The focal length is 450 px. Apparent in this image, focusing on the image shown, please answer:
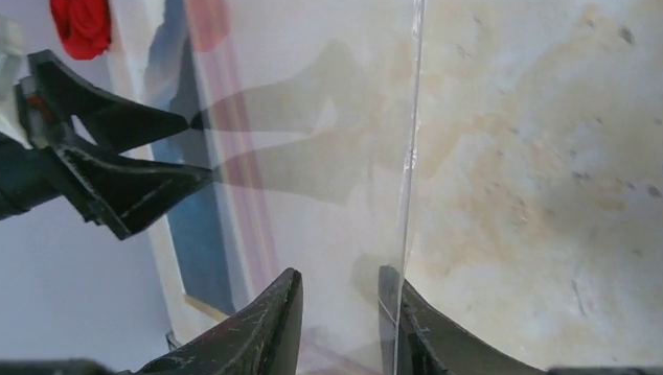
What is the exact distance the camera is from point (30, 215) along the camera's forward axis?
733mm

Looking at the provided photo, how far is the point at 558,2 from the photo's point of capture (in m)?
0.132

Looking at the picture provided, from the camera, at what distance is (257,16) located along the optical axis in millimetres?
291

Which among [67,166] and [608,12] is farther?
[67,166]

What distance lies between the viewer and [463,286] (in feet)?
0.600

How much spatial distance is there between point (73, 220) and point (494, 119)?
0.781 meters

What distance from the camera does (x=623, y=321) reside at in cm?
13.0

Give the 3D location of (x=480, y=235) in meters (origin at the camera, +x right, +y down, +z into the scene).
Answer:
(0.058, 0.019, 0.171)

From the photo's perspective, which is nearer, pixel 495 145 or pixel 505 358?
pixel 505 358

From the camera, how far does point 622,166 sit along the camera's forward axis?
124mm

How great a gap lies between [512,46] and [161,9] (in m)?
0.394

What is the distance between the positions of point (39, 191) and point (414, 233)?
10.93 inches

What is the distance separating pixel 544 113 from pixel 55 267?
812mm

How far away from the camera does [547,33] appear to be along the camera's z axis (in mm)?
136

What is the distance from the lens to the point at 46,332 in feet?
2.411

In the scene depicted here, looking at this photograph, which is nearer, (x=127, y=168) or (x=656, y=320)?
(x=656, y=320)

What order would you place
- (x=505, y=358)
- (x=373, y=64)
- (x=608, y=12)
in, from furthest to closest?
(x=373, y=64)
(x=608, y=12)
(x=505, y=358)

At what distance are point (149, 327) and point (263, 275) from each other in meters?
0.565

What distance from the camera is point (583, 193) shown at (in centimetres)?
13.4

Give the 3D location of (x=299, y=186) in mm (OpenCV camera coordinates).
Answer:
(-20, 0, 287)

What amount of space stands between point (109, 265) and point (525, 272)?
0.786 meters

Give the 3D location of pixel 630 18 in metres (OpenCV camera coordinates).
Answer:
(0.078, -0.044, 0.116)

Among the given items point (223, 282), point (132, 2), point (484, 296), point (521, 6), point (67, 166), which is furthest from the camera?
point (132, 2)
